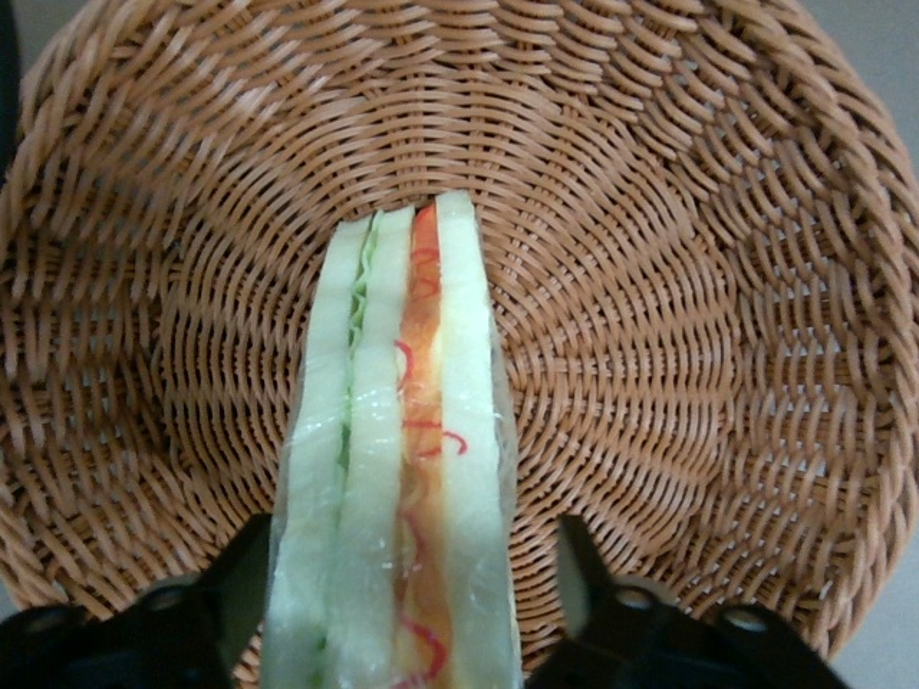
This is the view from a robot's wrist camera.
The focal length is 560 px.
If a wiper moved leftward across the whole photo, which would it pass later, the basket weave at (x=689, y=329) or the sandwich at (x=394, y=472)?
the sandwich
Which way does the basket weave at (x=689, y=329) slide in the picture if it's pulled toward the sandwich at (x=394, y=472), right or left?
left
If the camera moved only as far as the basket weave at (x=689, y=329) is away, would it still fall short of the sandwich at (x=394, y=472)?
no
To stretch a string straight from the camera to one object, which needs the shorter string, the basket weave at (x=689, y=329) or the sandwich at (x=394, y=472)?
the sandwich
